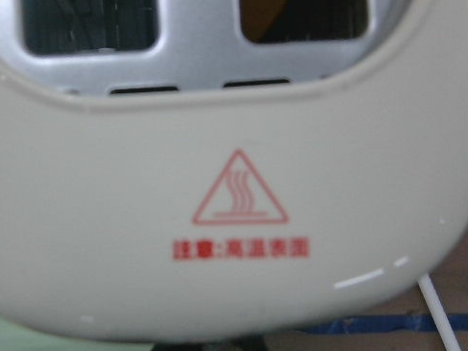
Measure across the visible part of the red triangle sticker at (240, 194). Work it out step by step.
True size ≈ 1.4 cm
Edge pixels: (240, 150), (240, 224)
Size in pixels = 224 - 150 = 74 px
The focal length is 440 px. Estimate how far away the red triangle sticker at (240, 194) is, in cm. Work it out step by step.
Distance from the camera = focal length · true size / size in pixels = 440 · 1.4 / 74 = 8.3 cm
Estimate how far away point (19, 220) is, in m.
0.081
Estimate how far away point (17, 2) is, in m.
0.085
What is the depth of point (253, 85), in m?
0.087
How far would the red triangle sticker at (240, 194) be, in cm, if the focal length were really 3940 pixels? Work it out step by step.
Distance from the camera = focal length · true size / size in pixels = 3940 · 1.4 / 74 = 74.5 cm
